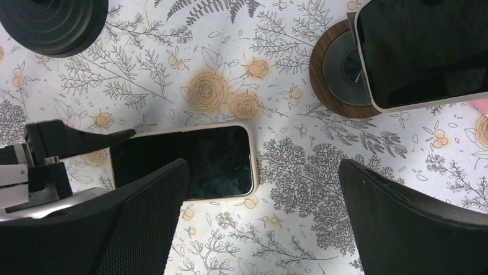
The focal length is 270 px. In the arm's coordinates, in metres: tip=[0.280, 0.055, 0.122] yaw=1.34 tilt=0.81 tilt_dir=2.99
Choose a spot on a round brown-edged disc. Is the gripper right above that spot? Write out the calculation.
Round brown-edged disc: at (351, 112)
Going straight down, the gripper lands at: (276, 142)
Gap right in the picture ≈ 0.071 m
Gap up in the picture ≈ 0.030 m
Picture right, in the arm's axes = (cos(yaw), sin(yaw)) = (cos(1.34), sin(1.34)) = (0.229, 0.973)
Picture up, in the arm's axes = (-sin(yaw), cos(yaw)) = (-0.973, 0.229)
Move = gap right × picture right + gap up × picture up = 0.071 × (0.229, 0.973) + 0.030 × (-0.973, 0.229) = (-0.013, 0.076) m
Goal = tip + move = (0.280, 0.055) + (-0.013, 0.076) = (0.267, 0.131) m
Length of the move = √((-0.013)² + 0.076²) = 0.077 m
Lined up (within 0.02 m)? 0.077 ≥ 0.02, so no
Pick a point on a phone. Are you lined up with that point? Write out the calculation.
Phone: at (214, 147)
Going straight down, the gripper lands at: (276, 142)
Gap right in the picture ≈ -0.061 m
Gap up in the picture ≈ -0.004 m
Picture right, in the arm's axes = (cos(yaw), sin(yaw)) = (cos(1.34), sin(1.34)) = (0.229, 0.973)
Picture up, in the arm's axes = (-sin(yaw), cos(yaw)) = (-0.973, 0.229)
Move = gap right × picture right + gap up × picture up = -0.061 × (0.229, 0.973) + (-0.004) × (-0.973, 0.229) = (-0.010, -0.060) m
Goal = tip + move = (0.280, 0.055) + (-0.010, -0.060) = (0.270, -0.005) m
Length of the move = √((-0.010)² + (-0.060)²) = 0.061 m
Lined up (within 0.02 m)? 0.061 ≥ 0.02, so no
